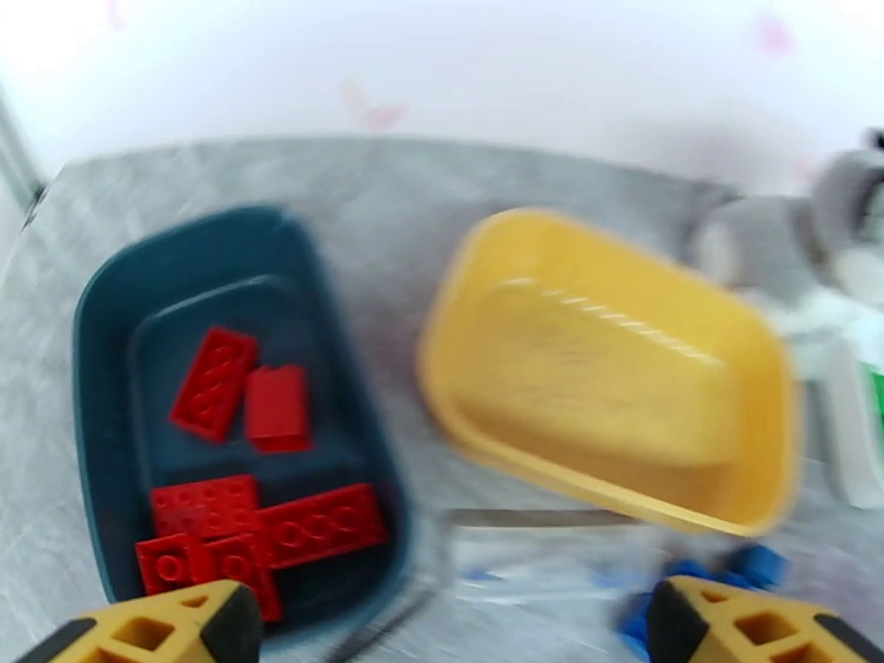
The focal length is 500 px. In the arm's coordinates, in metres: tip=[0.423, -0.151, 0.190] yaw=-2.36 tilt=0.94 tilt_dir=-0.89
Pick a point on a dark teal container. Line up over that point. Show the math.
Dark teal container: at (87, 341)
Where the gripper would land: (412, 600)
Error right in the image: about -0.205 m
Error up in the image: about 0.120 m
Image right, in the arm's axes = (cos(yaw), sin(yaw)) = (cos(-2.36), sin(-2.36)) = (-0.710, -0.704)
Image up, in the arm's axes = (-sin(yaw), cos(yaw)) = (0.704, -0.710)
Move = error right * image right + error up * image up = -0.205 * (-0.710, -0.704) + 0.120 * (0.704, -0.710) = (0.230, 0.059) m
Target = tip + move = (0.423, -0.151) + (0.230, 0.059) = (0.653, -0.092) m
Length of the move = sqrt(0.230^2 + 0.059^2) = 0.237 m
Lined up before the move (within 0.02 m)? 0.237 >= 0.02, so no
